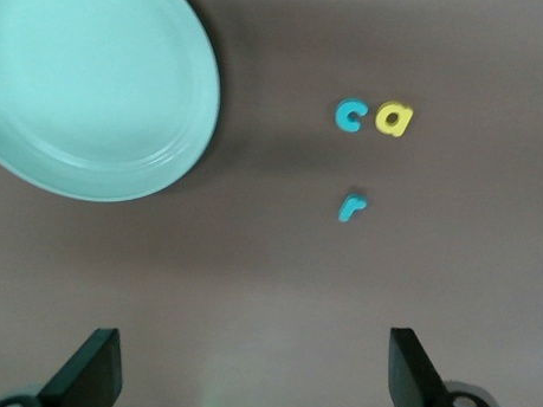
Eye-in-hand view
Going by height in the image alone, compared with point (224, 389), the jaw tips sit higher.
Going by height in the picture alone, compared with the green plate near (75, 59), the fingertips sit lower.
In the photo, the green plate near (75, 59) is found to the left of the gripper.
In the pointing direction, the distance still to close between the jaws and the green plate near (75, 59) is 7 inches.
